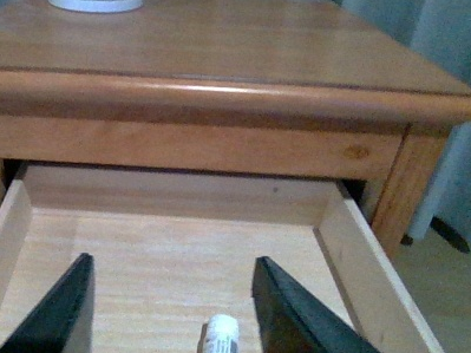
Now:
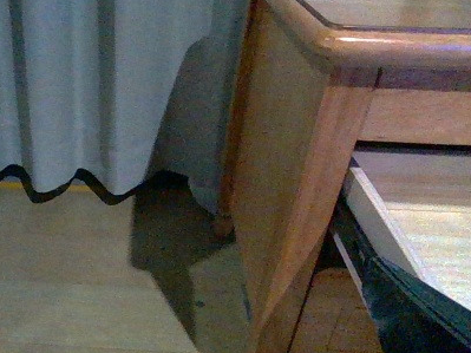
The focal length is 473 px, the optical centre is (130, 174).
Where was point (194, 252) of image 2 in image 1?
hidden
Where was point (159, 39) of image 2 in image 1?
hidden
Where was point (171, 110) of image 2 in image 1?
hidden
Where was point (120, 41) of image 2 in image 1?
hidden
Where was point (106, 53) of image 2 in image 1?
hidden
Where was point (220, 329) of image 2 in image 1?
hidden
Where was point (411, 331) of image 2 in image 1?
on the gripper
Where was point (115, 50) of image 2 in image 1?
hidden
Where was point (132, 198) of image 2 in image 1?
hidden
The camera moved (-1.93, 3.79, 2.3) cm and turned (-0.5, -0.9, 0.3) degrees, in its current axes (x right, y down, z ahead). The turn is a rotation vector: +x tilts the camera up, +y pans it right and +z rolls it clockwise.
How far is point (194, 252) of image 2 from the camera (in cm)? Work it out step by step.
Match in image 1: hidden, so can't triangulate
Depth ≈ 89.8 cm
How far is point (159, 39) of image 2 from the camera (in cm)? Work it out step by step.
Match in image 1: hidden, so can't triangulate
Depth ≈ 81.2 cm
